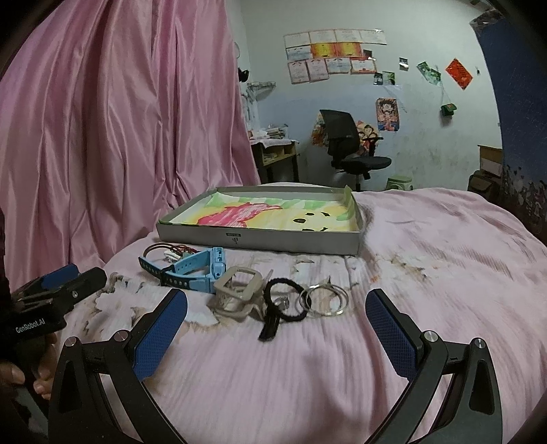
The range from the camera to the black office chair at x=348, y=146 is 174.6 cm.
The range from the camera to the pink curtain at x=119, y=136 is 42.9 cm.
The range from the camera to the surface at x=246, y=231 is 29.0 cm.
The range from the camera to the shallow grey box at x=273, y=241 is 28.7 cm.
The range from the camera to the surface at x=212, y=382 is 10.6 cm.
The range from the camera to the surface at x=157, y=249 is 30.4 cm.
